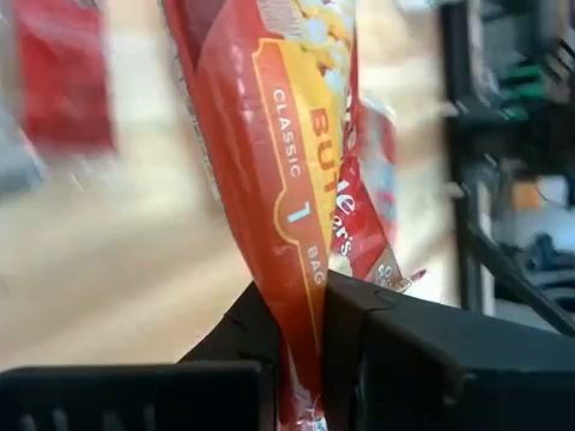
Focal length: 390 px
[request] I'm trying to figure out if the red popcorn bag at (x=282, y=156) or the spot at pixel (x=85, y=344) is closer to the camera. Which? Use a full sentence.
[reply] Looking at the red popcorn bag at (x=282, y=156) and the spot at pixel (x=85, y=344), what sits nearer the lens is the red popcorn bag at (x=282, y=156).
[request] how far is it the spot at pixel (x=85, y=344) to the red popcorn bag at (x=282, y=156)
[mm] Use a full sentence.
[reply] The distance from the spot at pixel (x=85, y=344) to the red popcorn bag at (x=282, y=156) is 149 millimeters.
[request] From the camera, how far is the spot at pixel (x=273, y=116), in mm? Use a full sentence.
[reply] The spot at pixel (x=273, y=116) has a depth from the camera of 74 millimeters.
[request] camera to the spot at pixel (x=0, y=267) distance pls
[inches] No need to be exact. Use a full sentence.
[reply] Looking through the camera, the spot at pixel (x=0, y=267) is about 6 inches away.
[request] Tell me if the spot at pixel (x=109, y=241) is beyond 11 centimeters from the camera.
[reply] yes
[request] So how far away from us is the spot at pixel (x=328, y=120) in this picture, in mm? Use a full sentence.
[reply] The spot at pixel (x=328, y=120) appears at a camera distance of 87 millimeters.
